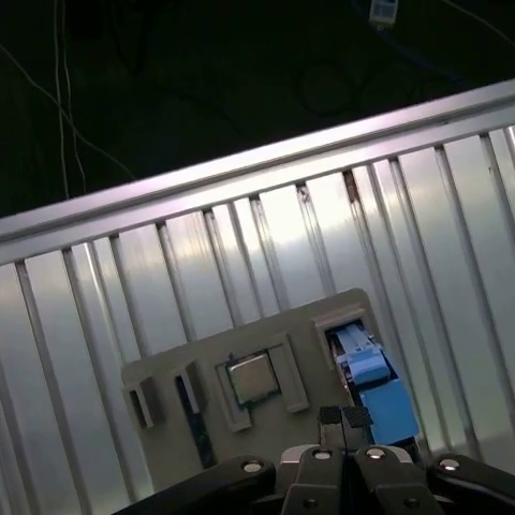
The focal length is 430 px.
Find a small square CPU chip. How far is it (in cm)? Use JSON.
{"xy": [254, 378], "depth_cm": 33.1}
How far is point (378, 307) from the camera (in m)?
0.351
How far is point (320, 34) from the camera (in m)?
1.183
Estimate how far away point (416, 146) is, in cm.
35.7
